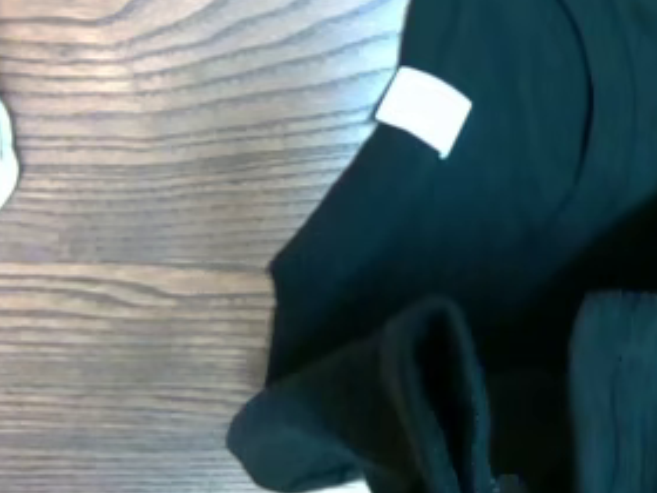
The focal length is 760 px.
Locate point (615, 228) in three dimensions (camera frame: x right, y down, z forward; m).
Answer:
(0.124, -0.008, 0.314)

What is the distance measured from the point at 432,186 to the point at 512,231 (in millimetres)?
39

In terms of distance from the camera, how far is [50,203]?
13.07 inches

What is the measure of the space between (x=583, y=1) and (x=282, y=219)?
15.6cm

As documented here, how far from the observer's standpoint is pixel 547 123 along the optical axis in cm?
31.1

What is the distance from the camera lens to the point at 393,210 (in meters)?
0.32

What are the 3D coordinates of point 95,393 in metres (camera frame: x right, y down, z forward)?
(-0.094, 0.061, 0.340)

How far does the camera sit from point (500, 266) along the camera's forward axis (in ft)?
1.04

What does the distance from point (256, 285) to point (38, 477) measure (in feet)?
0.39

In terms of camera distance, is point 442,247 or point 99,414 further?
point 99,414

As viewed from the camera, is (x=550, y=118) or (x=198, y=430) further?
(x=198, y=430)

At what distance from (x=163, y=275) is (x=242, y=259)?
33 mm

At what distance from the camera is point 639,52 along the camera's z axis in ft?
1.00

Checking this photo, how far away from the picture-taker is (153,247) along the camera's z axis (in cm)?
33.2

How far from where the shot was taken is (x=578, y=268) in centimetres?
31.6

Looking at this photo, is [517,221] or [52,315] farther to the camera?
[52,315]

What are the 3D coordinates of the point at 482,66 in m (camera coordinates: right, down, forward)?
(0.064, -0.075, 0.312)

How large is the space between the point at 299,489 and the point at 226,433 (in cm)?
3.9

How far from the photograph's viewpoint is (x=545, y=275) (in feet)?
1.04

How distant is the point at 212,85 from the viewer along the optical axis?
12.77 inches

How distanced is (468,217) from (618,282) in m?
0.07
